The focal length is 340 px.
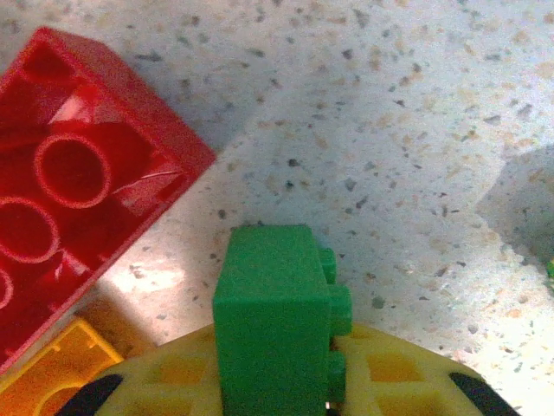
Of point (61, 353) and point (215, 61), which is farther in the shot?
point (61, 353)

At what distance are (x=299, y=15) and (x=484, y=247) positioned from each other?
70 millimetres

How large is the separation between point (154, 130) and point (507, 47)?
7.2 cm

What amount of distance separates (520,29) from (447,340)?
0.077m

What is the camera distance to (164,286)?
0.294 ft

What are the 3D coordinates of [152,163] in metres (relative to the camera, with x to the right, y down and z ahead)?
(-0.027, -0.010, 0.072)

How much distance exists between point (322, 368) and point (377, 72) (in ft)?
0.200

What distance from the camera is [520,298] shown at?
8.9cm

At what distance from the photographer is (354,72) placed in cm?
7.1

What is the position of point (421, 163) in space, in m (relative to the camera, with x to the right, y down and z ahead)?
(0.033, -0.011, 0.077)

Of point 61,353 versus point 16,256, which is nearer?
point 16,256

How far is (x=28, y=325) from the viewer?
0.072 m

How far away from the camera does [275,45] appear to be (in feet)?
0.230

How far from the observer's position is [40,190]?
2.36 inches

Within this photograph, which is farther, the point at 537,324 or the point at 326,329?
the point at 537,324

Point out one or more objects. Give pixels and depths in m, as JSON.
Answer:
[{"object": "red brick", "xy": [78, 191], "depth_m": 0.059}, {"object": "table", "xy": [389, 130], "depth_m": 0.075}, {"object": "green brick", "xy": [275, 322], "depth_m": 0.061}]

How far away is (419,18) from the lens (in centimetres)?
6.8

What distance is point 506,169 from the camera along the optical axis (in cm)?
7.8
